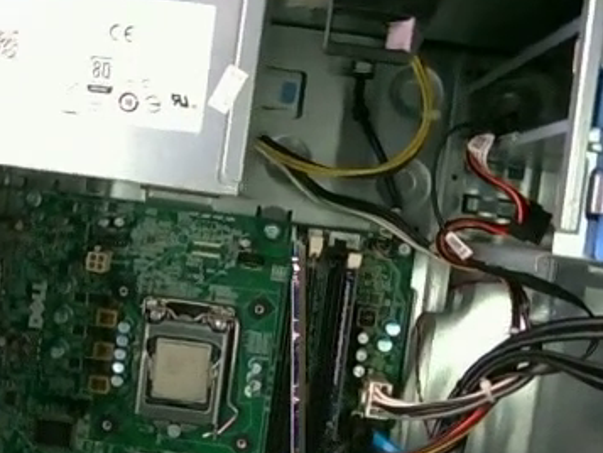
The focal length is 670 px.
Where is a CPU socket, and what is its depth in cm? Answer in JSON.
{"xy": [188, 340], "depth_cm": 36.2}
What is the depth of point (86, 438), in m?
0.369
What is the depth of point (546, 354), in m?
0.297
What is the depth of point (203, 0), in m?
0.222
